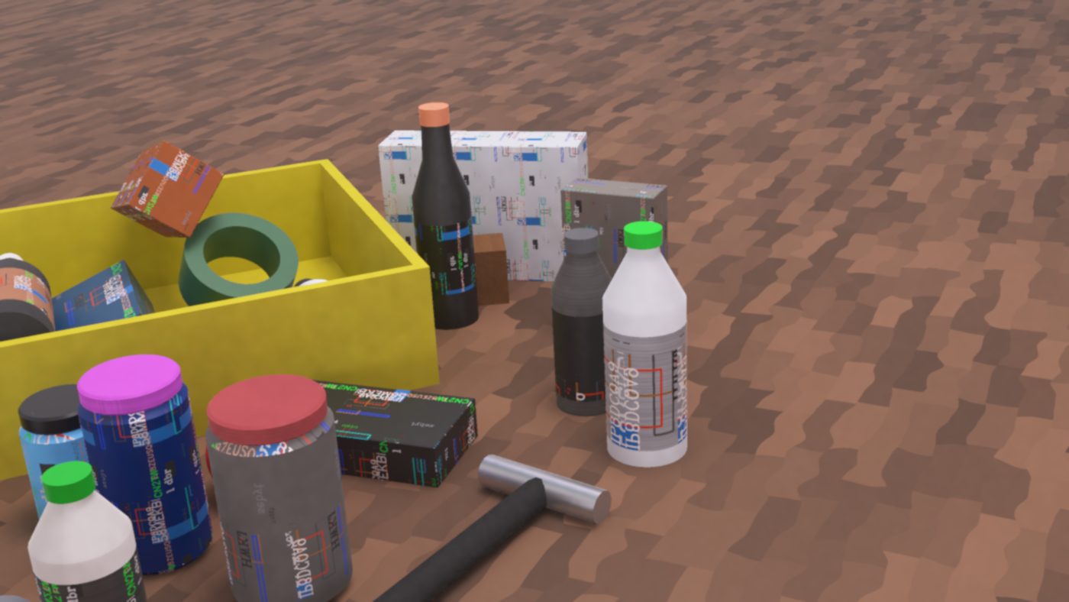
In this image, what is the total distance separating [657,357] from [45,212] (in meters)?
0.758

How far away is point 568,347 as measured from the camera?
112.6 centimetres

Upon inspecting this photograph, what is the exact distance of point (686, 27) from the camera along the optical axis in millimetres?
2758

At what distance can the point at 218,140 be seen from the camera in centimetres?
208.5

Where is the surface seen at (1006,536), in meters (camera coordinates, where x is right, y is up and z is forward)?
(0.347, -0.173, 0.943)

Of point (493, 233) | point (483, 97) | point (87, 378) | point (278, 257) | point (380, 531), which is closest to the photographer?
point (87, 378)

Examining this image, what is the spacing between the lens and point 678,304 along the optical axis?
3.341 feet

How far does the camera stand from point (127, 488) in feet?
3.008

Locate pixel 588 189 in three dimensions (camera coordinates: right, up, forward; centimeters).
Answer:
(5.2, 10.8, 123.8)

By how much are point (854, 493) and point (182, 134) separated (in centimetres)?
146.6

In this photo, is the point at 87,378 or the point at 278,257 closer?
the point at 87,378

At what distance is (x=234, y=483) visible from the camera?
855 millimetres

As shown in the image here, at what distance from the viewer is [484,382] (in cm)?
122.2

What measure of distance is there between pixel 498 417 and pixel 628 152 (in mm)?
838

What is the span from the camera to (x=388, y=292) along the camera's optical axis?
46.10 inches

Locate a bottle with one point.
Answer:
(83, 542)

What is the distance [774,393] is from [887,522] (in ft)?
0.735

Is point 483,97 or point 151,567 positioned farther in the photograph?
point 483,97
